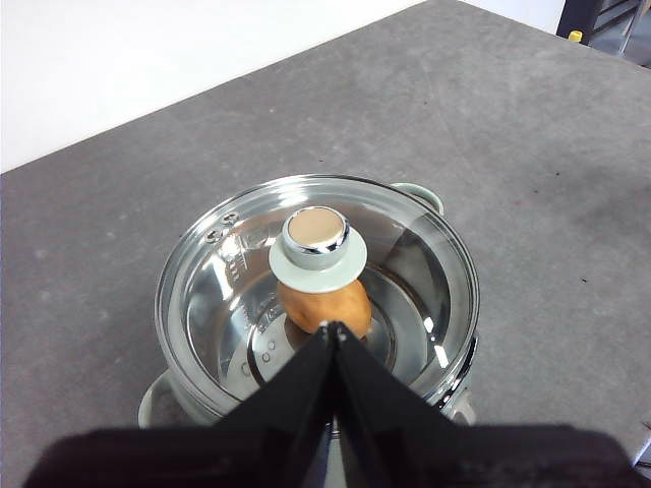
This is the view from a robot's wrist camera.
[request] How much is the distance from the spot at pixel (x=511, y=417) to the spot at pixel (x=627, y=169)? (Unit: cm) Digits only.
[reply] 41.2
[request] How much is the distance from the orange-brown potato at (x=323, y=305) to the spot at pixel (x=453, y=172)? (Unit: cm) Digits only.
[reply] 36.3
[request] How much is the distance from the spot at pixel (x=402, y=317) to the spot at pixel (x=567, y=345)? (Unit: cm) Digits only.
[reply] 17.0
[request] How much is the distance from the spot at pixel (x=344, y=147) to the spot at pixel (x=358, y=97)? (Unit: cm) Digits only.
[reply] 14.0
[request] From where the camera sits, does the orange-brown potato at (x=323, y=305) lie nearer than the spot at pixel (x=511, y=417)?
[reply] Yes.
